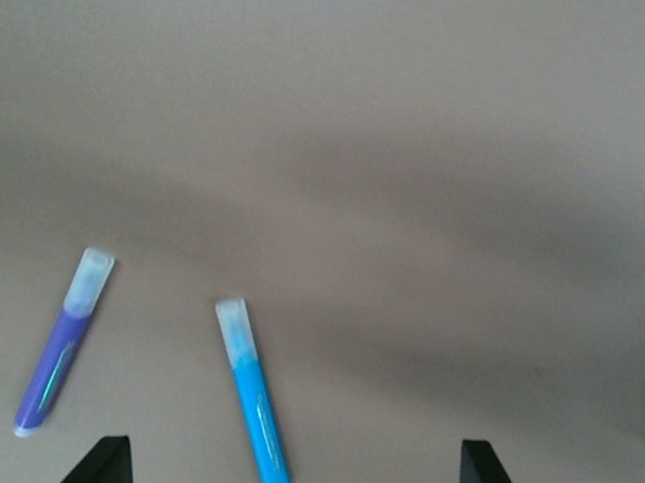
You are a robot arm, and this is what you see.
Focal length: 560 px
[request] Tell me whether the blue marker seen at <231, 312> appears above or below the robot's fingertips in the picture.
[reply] The blue marker seen at <231, 312> appears above the robot's fingertips in the picture.
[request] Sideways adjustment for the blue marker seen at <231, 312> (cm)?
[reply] Approximately 4.5 cm left.
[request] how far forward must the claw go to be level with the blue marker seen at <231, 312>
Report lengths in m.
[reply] Roughly 0.132 m ahead of the tips.
